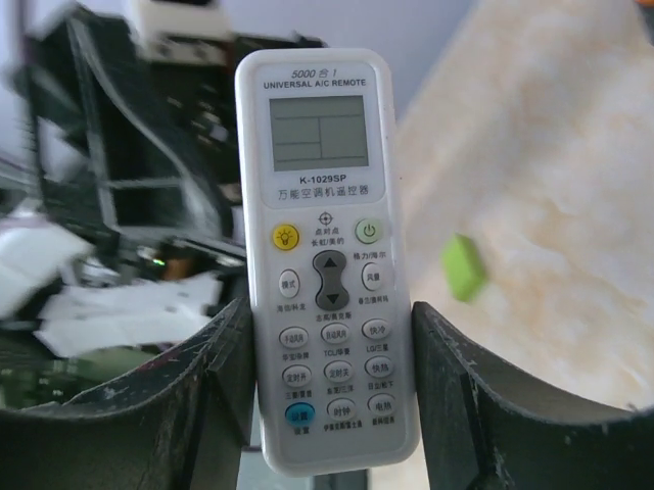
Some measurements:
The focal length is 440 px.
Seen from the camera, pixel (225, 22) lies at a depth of 26 cm.
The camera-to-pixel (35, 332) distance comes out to 47 cm.
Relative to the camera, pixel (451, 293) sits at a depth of 35 cm.
